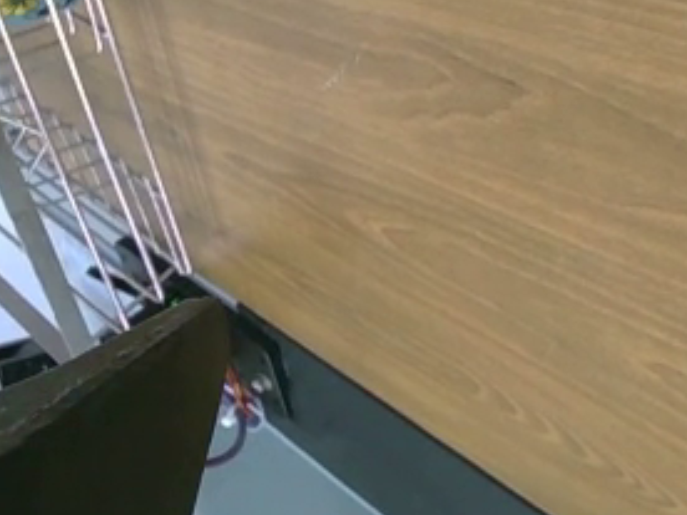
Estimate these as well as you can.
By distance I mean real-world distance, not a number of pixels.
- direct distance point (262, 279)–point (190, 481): 48.6 cm
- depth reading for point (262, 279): 62.6 cm
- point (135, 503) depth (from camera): 11.9 cm
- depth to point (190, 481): 14.1 cm
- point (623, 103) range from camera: 30.0 cm
